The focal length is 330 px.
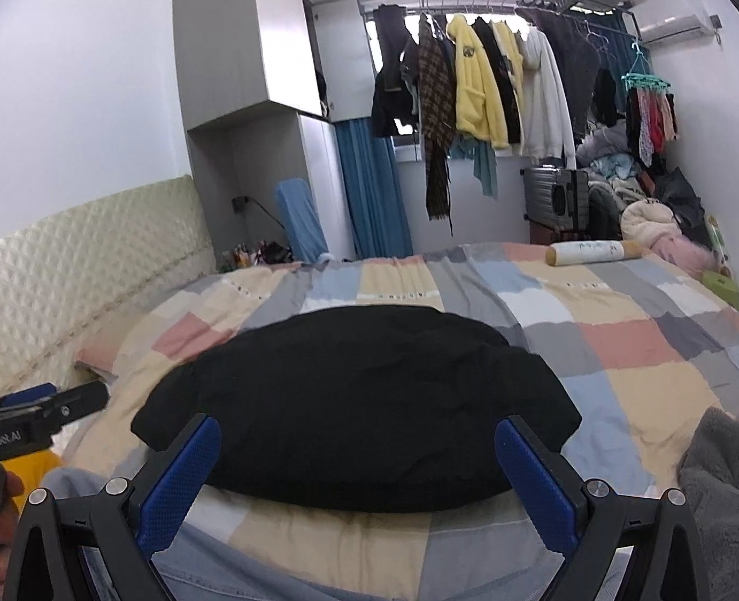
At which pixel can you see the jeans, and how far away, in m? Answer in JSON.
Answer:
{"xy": [271, 591], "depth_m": 0.221}

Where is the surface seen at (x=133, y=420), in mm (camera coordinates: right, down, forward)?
(-347, 172, 369)

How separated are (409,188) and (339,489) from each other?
2.33 meters

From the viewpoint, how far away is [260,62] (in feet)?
3.48

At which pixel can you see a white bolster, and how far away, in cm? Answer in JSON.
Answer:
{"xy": [593, 252], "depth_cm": 89.0}

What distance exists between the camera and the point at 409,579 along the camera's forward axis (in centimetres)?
24.2

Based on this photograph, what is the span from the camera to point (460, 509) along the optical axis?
0.31m

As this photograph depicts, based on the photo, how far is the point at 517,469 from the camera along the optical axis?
0.09m

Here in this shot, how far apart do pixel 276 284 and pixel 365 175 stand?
145.6 cm

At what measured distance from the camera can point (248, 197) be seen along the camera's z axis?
1.66 meters

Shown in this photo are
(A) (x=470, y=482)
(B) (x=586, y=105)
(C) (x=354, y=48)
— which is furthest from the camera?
(C) (x=354, y=48)

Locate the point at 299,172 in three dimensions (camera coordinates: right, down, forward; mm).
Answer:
(-357, -668, 1594)

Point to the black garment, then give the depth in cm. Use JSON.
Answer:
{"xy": [357, 409], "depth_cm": 32.7}

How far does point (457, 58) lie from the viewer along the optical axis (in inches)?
45.74

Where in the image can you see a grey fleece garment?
[732, 500]

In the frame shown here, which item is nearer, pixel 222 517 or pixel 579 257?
pixel 222 517

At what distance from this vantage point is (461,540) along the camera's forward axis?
0.27 m

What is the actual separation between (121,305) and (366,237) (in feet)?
5.95

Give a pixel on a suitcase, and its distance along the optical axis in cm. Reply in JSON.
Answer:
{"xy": [555, 200], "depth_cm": 175.0}

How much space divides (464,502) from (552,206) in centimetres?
203.5

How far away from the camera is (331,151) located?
198.9 centimetres

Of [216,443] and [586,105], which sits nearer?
[216,443]
